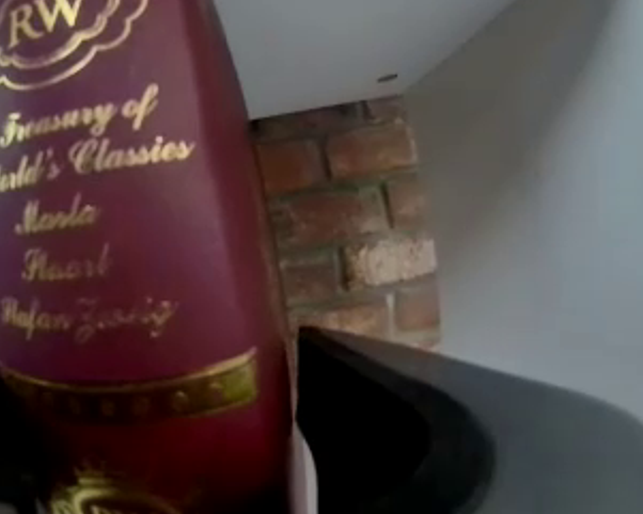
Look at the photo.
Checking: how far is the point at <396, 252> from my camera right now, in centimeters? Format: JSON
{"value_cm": 36.8}
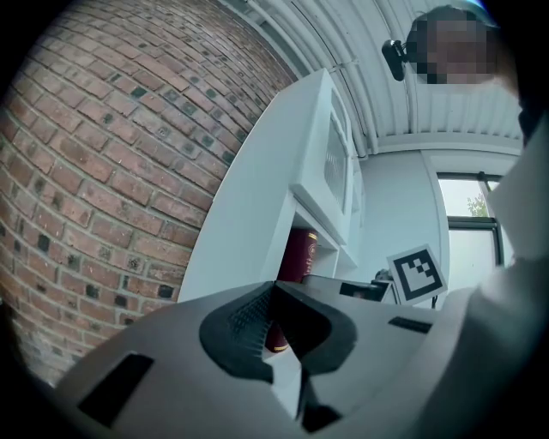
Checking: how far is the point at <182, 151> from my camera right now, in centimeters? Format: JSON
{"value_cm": 29.6}
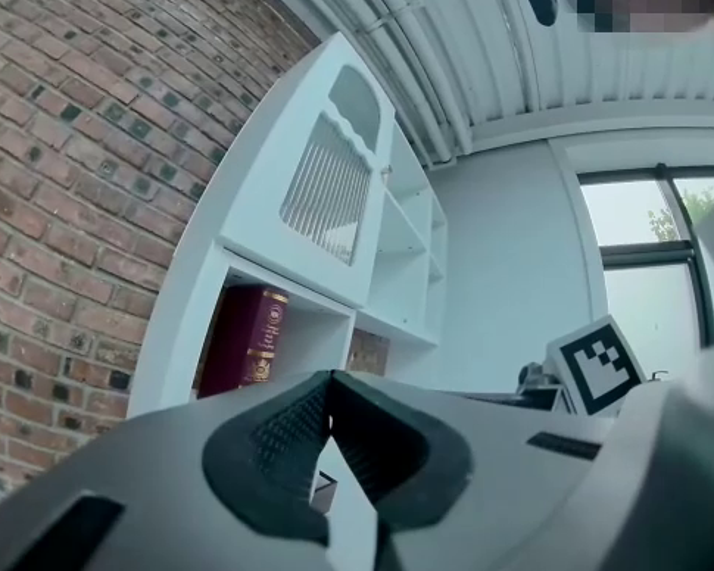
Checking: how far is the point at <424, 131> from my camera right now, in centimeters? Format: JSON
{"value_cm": 131.1}
